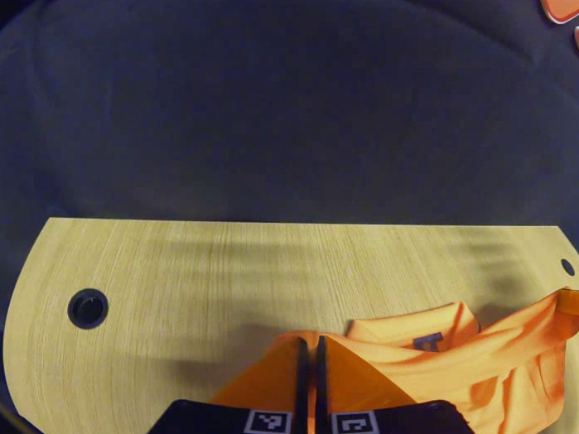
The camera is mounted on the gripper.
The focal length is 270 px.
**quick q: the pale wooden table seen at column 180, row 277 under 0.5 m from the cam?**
Yes.

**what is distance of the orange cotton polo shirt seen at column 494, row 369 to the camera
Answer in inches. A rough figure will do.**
7 in.

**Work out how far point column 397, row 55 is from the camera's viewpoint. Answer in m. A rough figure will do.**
0.18 m.

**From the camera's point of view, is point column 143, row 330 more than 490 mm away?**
No.

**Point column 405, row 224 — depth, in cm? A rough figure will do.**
37 cm.

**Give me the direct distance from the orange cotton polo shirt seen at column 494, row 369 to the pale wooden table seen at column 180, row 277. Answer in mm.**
367 mm.

